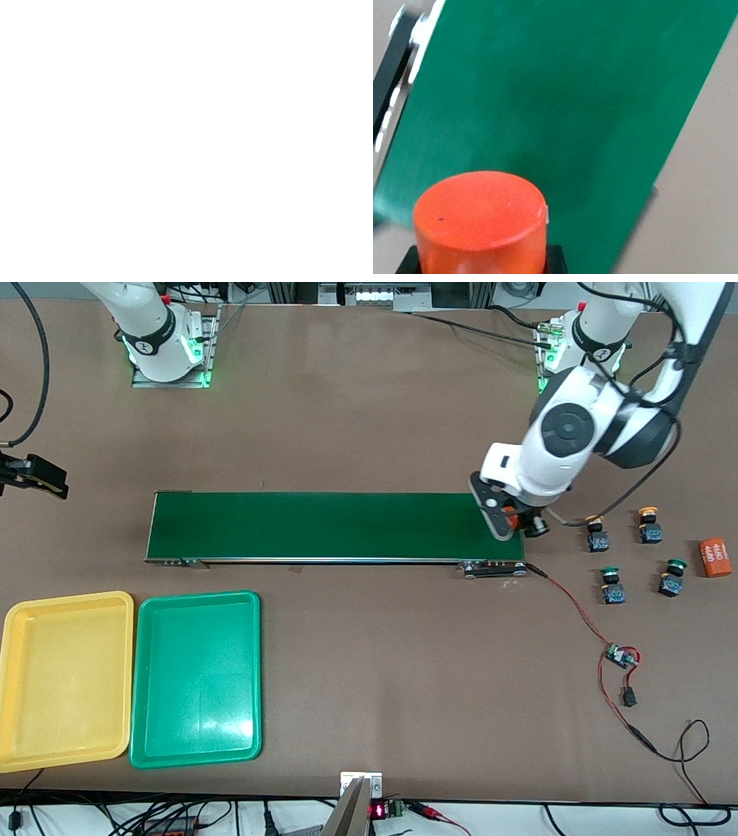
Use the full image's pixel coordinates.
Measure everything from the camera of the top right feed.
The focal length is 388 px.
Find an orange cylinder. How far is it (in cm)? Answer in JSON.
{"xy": [480, 246], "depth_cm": 11.4}
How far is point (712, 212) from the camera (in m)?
0.304
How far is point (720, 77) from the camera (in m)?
0.282
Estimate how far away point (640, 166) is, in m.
0.220
